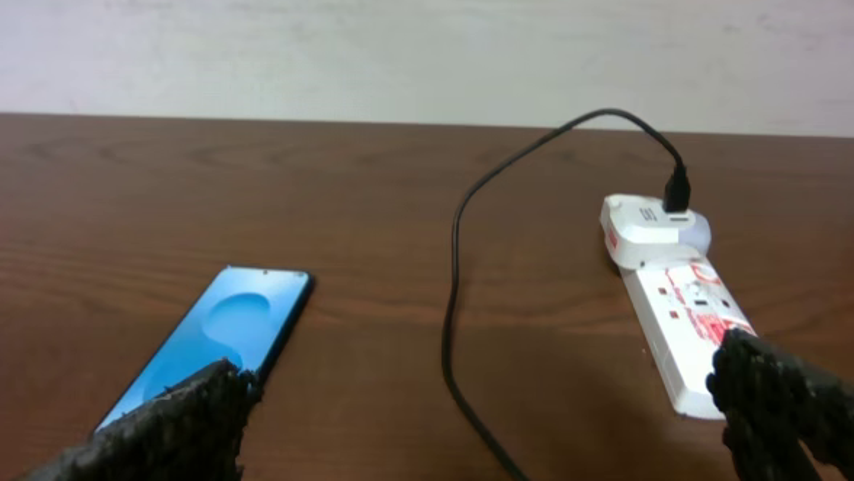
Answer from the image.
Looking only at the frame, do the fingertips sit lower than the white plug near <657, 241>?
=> Yes.
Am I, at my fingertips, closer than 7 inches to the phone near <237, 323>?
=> No.
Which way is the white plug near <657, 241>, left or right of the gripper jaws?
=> right
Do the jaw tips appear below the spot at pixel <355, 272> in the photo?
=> Yes.
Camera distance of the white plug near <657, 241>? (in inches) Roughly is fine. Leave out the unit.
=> 13
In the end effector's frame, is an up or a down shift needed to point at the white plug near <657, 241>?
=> down
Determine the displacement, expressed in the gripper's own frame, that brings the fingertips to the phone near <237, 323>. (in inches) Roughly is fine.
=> left by 6, down by 5, forward by 7
